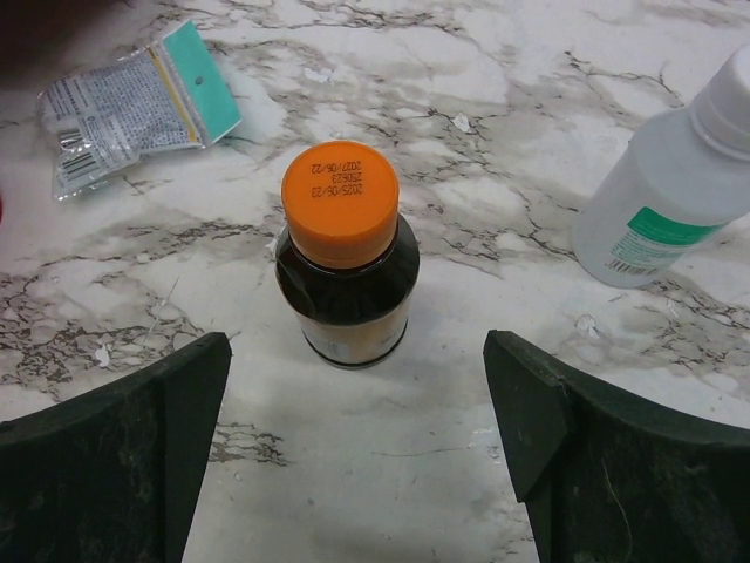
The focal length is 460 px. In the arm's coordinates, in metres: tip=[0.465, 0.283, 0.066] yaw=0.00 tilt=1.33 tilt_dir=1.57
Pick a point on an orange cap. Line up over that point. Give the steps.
Orange cap: at (340, 188)
Spot straight below the gripper: (356, 340)
Gap right in the image ≈ -0.001 m
Gap up in the image ≈ 0.020 m
Image right, in the arm's axes = (cos(yaw), sin(yaw)) = (cos(0.00), sin(0.00)) = (1.000, 0.000)
Image up, in the arm's axes = (-sin(yaw), cos(yaw)) = (0.000, 1.000)
Move = gap right · image right + gap up · image up = -0.001 · (1.000, 0.000) + 0.020 · (0.000, 1.000) = (-0.001, 0.020) m
Target = tip + move = (0.465, 0.283) + (-0.001, 0.020) = (0.464, 0.303) m
Length of the move = √((-0.001)² + 0.020²) = 0.02002 m
Lined up already (within 0.02 m)? 0.02002 ≥ 0.02, so no
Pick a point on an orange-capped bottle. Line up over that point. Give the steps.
Orange-capped bottle: at (347, 251)
Spot straight below the gripper: (356, 340)
Gap right in the image ≈ 0.000 m
Gap up in the image ≈ 0.007 m
Image right, in the arm's axes = (cos(yaw), sin(yaw)) = (cos(0.00), sin(0.00)) = (1.000, 0.000)
Image up, in the arm's axes = (-sin(yaw), cos(yaw)) = (0.000, 1.000)
Move = gap right · image right + gap up · image up = 0.000 · (1.000, 0.000) + 0.007 · (0.000, 1.000) = (0.000, 0.007) m
Target = tip + move = (0.465, 0.283) + (0.000, 0.007) = (0.465, 0.290) m
Length of the move = √(0.000² + 0.007²) = 0.007 m
Lined up already (within 0.02 m)? 0.007 < 0.02, so yes
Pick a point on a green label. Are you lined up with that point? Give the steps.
Green label: at (654, 228)
Spot straight below the gripper: (356, 340)
Gap right in the image ≈ 0.108 m
Gap up in the image ≈ 0.040 m
Image right, in the arm's axes = (cos(yaw), sin(yaw)) = (cos(0.00), sin(0.00)) = (1.000, 0.000)
Image up, in the arm's axes = (-sin(yaw), cos(yaw)) = (0.000, 1.000)
Move = gap right · image right + gap up · image up = 0.108 · (1.000, 0.000) + 0.040 · (0.000, 1.000) = (0.108, 0.040) m
Target = tip + move = (0.465, 0.283) + (0.108, 0.040) = (0.573, 0.323) m
Length of the move = √(0.108² + 0.040²) = 0.115 m
Lined up (within 0.02 m)? 0.115 ≥ 0.02, so no
